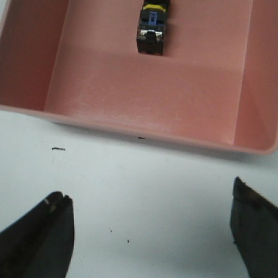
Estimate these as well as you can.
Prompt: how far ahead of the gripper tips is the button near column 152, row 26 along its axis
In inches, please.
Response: 8.9 inches more.

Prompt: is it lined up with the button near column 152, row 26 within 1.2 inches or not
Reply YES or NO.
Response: NO

